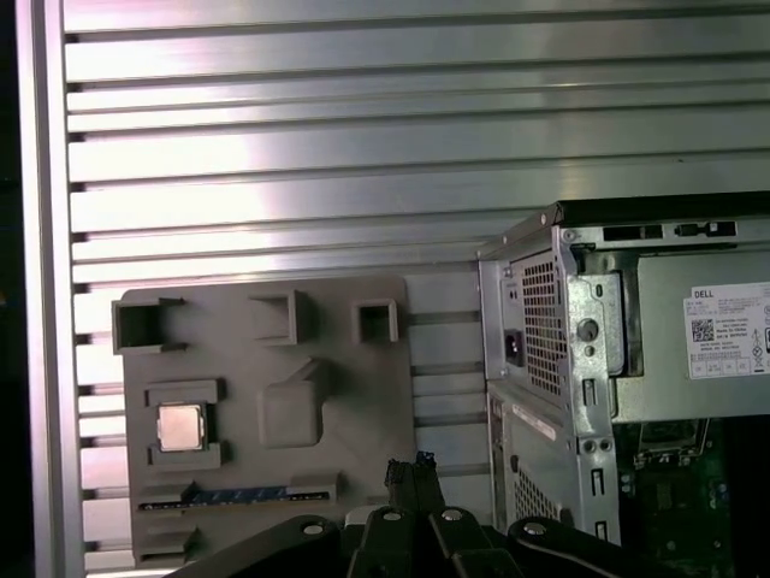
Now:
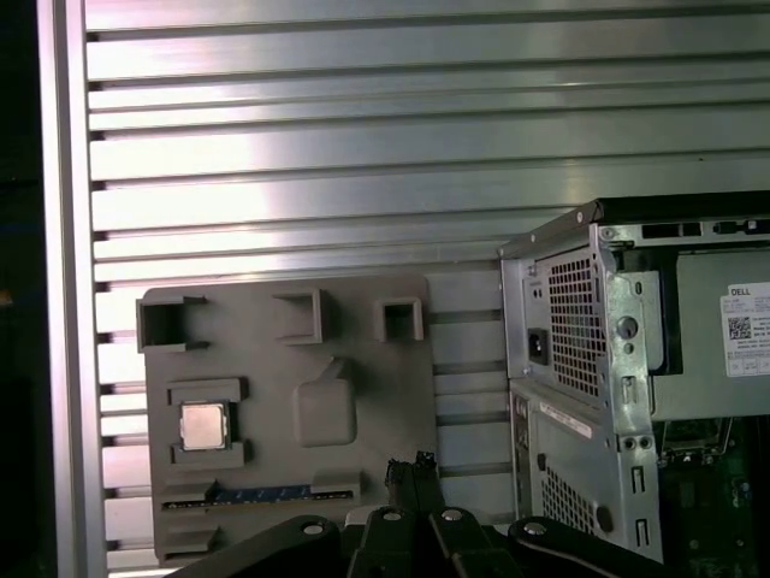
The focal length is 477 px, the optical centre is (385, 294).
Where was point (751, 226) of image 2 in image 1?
[712, 229]
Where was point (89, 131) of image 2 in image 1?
[68, 133]
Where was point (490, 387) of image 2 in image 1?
[469, 388]
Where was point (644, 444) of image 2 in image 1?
[604, 447]
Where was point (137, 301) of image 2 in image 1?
[113, 303]
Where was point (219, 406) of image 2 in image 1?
[196, 407]
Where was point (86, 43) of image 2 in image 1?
[64, 45]
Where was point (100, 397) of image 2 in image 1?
[78, 399]
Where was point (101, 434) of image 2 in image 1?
[80, 435]
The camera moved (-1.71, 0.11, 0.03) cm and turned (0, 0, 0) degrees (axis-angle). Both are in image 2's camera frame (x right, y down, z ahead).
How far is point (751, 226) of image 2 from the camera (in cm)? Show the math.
Same point in image 1: (712, 229)
Lens distortion: small
With the camera's turn undone = (712, 229) rotated by (0, 0, 0) degrees = (712, 229)
Shift in x = 712 - 751 = -39 px
Pixels from centre = 712 - 385 = 327 px
Depth = (focal length × move right - pixels from centre × move ahead) / shift = (477 × (-1.71) - 327 × 0.03) / (-39) = (-815.67 - 9.81) / (-39) = -825.48 / (-39) = 21.2 cm
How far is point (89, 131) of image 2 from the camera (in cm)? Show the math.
Same point in image 1: (68, 133)
Lens distortion: small
With the camera's turn undone = (68, 133) rotated by (0, 0, 0) degrees = (68, 133)
Shift in x = 68 - 89 = -21 px
Pixels from centre = 68 - 385 = -317 px
Depth = (focal length × move right - pixels from centre × move ahead) / shift = (477 × (-1.71) - (-317) × 0.03) / (-21) = (-815.67 - (-9.51)) / (-21) = -806.16 / (-21) = 38.4 cm
